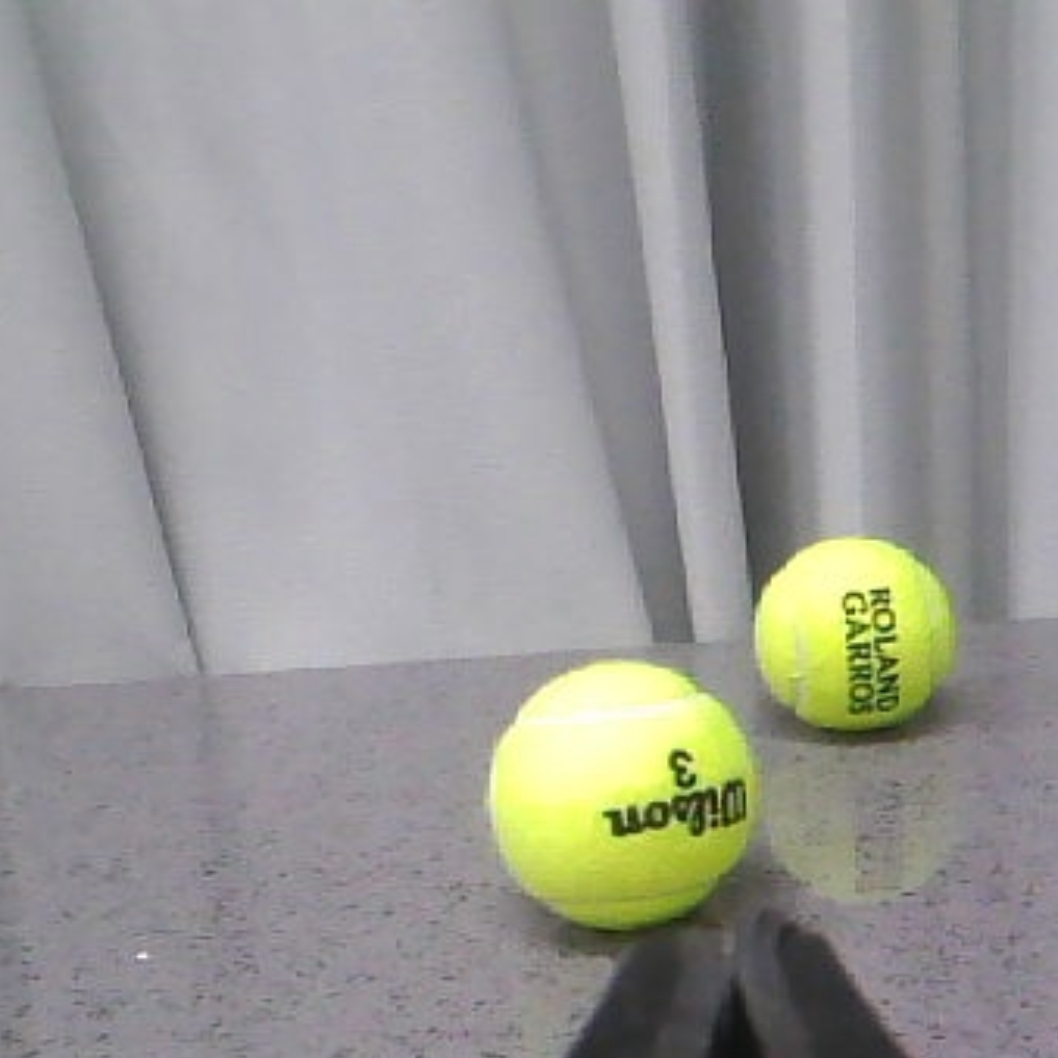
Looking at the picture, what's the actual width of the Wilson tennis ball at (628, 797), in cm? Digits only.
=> 6.7
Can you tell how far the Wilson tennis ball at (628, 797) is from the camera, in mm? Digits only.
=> 362
